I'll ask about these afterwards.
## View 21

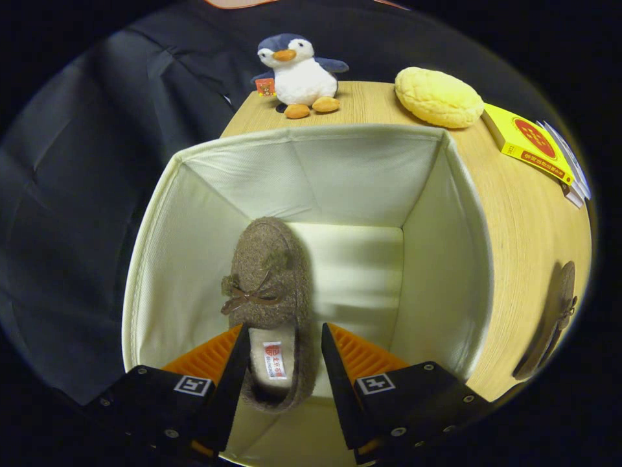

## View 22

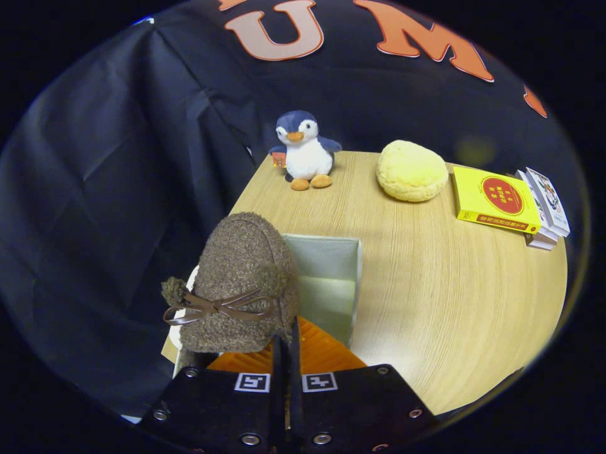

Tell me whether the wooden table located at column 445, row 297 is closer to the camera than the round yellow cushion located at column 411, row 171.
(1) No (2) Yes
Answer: 2
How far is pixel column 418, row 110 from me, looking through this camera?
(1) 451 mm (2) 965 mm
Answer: 1
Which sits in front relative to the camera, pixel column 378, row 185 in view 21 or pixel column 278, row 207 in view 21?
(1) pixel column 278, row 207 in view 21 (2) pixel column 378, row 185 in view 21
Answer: 2
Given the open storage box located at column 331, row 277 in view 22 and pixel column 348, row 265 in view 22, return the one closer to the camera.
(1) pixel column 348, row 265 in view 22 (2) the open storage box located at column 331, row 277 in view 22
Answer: 1
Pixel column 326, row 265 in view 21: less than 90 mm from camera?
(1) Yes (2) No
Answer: 2
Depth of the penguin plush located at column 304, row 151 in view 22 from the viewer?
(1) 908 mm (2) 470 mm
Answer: 2
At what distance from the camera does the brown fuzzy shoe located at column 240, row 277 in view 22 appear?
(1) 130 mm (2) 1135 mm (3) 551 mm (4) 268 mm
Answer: 1
